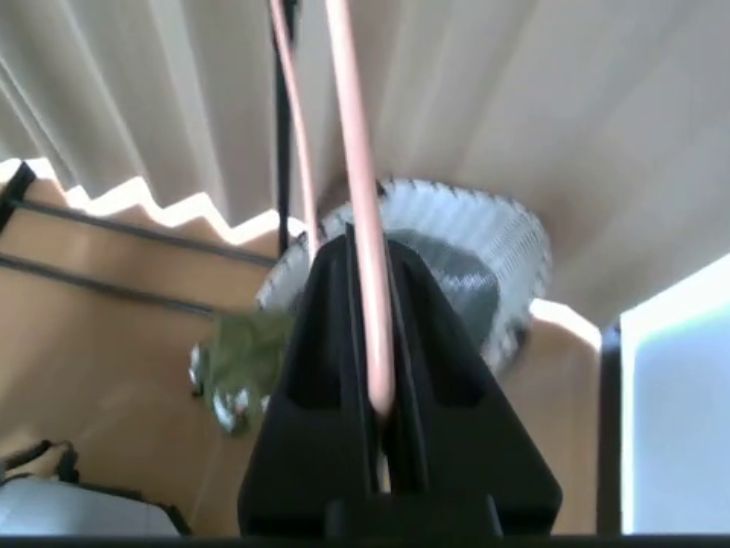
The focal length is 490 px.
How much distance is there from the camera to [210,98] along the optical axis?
83.5 centimetres

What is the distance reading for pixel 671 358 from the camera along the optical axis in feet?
3.382

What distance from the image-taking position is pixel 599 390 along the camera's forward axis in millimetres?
1223

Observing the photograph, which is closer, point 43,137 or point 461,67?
point 461,67

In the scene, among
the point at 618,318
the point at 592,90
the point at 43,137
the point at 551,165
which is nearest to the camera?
the point at 592,90

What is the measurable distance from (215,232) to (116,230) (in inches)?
9.71

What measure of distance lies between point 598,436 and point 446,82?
906 millimetres

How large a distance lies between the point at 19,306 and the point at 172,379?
0.411 m

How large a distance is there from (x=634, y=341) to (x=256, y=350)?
0.910 metres

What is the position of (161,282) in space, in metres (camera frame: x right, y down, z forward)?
(-0.491, 0.019, 1.160)

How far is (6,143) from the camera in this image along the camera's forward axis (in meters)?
1.142

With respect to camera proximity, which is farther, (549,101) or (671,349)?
(671,349)

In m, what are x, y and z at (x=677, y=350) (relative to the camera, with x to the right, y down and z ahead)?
(0.630, 0.155, 1.024)

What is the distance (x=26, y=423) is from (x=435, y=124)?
1021mm

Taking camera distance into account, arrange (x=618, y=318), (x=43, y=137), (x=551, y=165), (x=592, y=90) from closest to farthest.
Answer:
(x=592, y=90) < (x=551, y=165) < (x=43, y=137) < (x=618, y=318)

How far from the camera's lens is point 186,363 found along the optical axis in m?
1.089

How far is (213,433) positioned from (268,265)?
1.355 ft

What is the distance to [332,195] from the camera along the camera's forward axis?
106.2cm

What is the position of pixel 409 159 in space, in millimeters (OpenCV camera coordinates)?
(80, -205, 880)

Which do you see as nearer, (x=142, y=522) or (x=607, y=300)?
(x=142, y=522)

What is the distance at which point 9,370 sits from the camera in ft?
3.369

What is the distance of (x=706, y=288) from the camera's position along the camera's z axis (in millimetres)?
995

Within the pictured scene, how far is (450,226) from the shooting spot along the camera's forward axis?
91.4 centimetres
